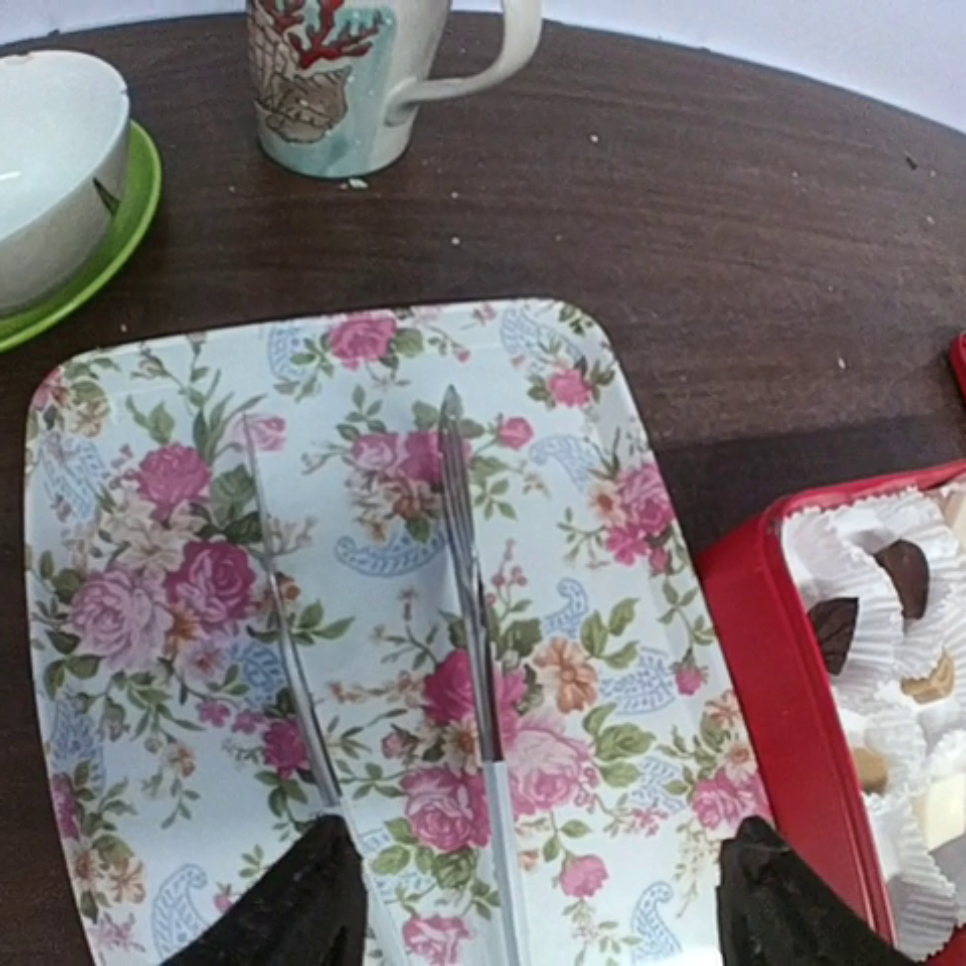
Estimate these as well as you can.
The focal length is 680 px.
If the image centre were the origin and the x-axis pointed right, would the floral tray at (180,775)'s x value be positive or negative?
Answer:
negative
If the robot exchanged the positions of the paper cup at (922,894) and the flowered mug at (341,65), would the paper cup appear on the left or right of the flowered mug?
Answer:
left
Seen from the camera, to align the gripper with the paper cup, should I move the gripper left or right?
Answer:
right
